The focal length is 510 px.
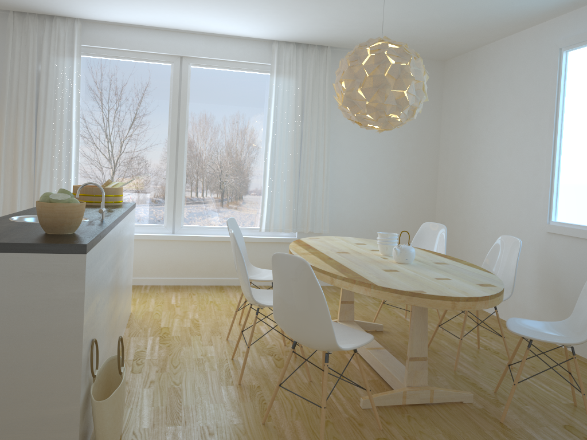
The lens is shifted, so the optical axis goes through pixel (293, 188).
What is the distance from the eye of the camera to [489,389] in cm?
314

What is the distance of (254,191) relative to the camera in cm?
571

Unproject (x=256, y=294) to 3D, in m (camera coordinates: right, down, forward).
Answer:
(-0.24, 0.70, 3.36)

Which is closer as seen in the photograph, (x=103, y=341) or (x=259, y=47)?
(x=103, y=341)

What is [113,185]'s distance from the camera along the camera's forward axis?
13.7ft

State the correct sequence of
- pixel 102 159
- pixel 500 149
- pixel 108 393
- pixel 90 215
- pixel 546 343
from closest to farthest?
pixel 108 393, pixel 90 215, pixel 546 343, pixel 500 149, pixel 102 159

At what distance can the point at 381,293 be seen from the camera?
257cm

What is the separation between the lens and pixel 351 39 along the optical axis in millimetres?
5323

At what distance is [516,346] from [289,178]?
311cm

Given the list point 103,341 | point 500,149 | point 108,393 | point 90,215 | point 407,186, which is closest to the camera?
point 108,393

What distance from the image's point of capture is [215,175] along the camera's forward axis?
18.4 feet

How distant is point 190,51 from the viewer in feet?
17.7

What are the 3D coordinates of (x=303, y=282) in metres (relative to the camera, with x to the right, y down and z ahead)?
(0.05, 0.43, 2.30)

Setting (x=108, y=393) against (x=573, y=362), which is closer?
(x=108, y=393)

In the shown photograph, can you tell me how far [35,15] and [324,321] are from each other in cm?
446

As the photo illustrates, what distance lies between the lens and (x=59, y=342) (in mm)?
2008

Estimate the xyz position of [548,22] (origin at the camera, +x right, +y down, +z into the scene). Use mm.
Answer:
(2195, -1425, 4370)

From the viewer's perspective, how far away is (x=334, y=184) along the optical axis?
5.82 metres

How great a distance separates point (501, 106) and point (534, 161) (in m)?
0.76

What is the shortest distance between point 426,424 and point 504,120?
3.23m

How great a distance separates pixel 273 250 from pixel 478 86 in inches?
111

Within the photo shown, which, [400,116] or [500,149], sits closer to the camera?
[400,116]

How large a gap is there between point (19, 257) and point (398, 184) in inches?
183
